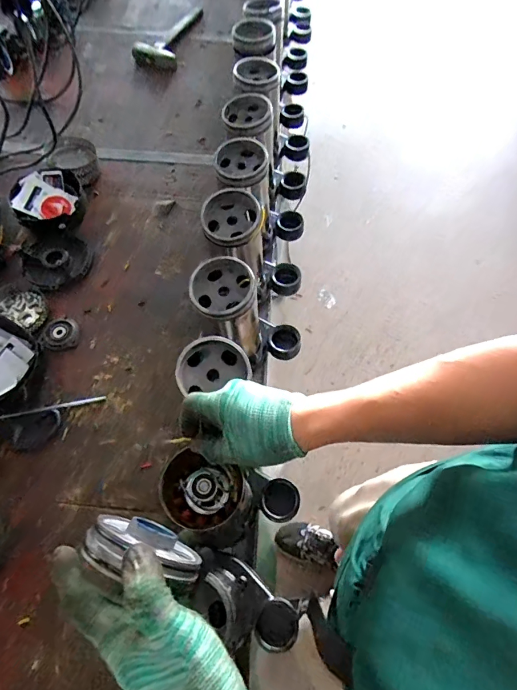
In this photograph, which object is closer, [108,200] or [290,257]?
[108,200]

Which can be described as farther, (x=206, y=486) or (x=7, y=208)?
(x=7, y=208)

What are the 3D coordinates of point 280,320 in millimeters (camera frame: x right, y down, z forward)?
(85, -96, 1589)

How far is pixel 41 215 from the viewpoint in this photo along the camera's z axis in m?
0.812

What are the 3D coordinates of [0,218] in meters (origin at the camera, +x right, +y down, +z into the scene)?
(-0.499, -0.245, 0.796)

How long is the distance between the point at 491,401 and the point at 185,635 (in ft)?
0.999

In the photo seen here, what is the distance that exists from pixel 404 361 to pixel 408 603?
1431 mm

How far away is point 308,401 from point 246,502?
222mm

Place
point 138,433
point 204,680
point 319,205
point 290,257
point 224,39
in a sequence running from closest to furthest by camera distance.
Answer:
point 204,680, point 138,433, point 224,39, point 290,257, point 319,205

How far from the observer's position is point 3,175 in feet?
2.678

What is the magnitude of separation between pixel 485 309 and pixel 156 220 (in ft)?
5.314

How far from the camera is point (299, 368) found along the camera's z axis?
1514 mm

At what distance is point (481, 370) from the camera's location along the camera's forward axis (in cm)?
35.9

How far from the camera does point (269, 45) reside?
823mm

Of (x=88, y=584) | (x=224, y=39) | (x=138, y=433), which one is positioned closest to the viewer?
(x=88, y=584)

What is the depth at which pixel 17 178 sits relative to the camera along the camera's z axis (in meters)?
0.821

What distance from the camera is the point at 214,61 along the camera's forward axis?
1.019 m

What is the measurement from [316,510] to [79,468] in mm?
914

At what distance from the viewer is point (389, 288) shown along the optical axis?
5.531 ft

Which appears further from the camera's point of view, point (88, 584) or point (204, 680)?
point (88, 584)

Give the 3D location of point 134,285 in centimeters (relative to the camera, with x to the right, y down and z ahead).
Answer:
(-23.5, -11.2, 78.2)

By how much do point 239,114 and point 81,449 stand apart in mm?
629

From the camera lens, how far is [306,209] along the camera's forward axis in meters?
1.861
